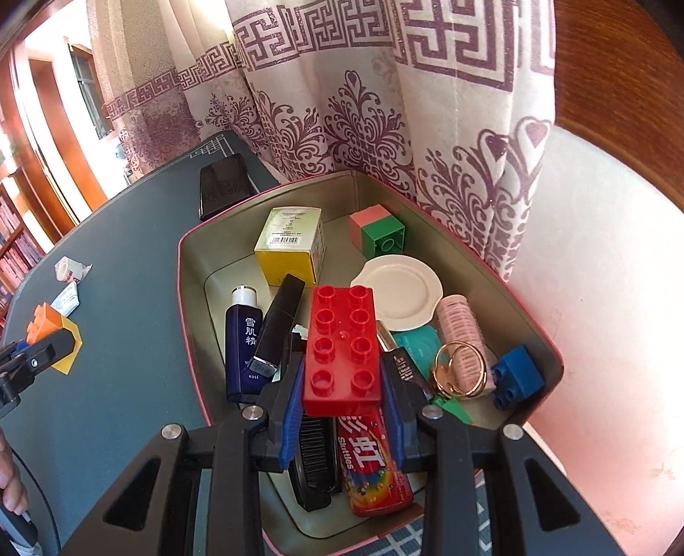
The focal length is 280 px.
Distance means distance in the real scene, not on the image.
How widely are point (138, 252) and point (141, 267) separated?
41 millimetres

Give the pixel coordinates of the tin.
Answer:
(191,298)

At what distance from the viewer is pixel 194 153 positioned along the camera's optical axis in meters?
0.495

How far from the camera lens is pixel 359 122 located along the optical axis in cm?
20.1

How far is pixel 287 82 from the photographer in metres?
0.169

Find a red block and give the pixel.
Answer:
(342,343)

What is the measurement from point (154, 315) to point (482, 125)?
1.004 ft

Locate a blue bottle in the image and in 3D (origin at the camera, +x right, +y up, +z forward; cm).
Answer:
(243,343), at (-6.5, -4.3, 17.1)

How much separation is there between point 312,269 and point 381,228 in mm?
66

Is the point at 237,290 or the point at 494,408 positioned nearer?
the point at 494,408

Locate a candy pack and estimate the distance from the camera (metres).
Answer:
[373,468], 0.114 metres

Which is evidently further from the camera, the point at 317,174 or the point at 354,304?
the point at 317,174

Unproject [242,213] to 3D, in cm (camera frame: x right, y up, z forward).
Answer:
(-8.7, 5.7, 22.8)

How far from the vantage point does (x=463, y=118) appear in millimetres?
101

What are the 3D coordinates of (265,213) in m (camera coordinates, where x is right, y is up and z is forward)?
(-0.070, 0.059, 0.241)

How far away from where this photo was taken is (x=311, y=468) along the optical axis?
4.76 inches

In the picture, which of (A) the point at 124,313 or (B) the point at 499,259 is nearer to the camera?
(B) the point at 499,259

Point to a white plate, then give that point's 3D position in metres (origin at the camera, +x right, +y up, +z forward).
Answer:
(397, 294), at (0.040, -0.011, 0.195)

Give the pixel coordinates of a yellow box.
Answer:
(290, 246)

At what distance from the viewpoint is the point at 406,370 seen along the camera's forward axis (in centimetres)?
14.0

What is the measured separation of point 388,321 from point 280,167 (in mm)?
273

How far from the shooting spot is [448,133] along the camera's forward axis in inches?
4.58

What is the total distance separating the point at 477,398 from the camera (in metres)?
0.155
